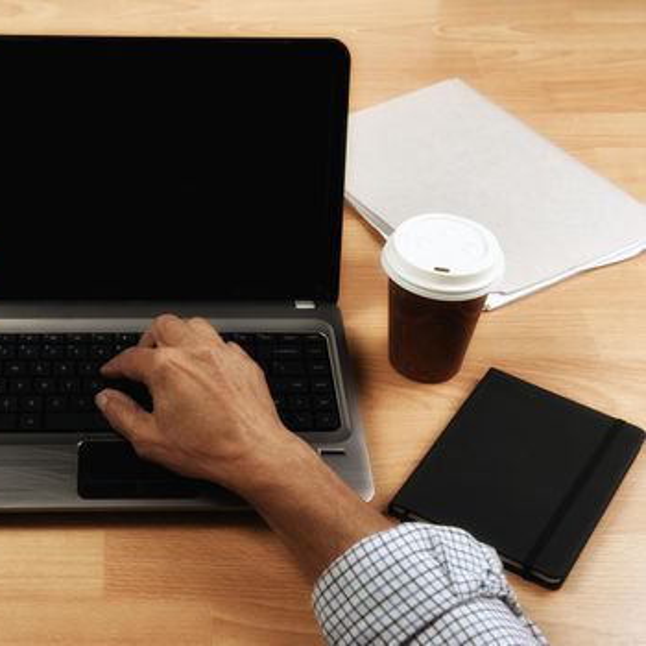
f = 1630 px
Depth of the laptop at column 133, row 250 from the viewer in cm?
127 centimetres

Quick check: the black notebook at column 523, row 475 wider than 20 centimetres?
no

How much distance lies between the laptop keyboard at column 74, row 381 and the black notebook at column 523, row 475, point to point in cm?
33 centimetres

Checking: how far is the laptop keyboard at column 74, row 381 from my camera right now in cm?
121 centimetres

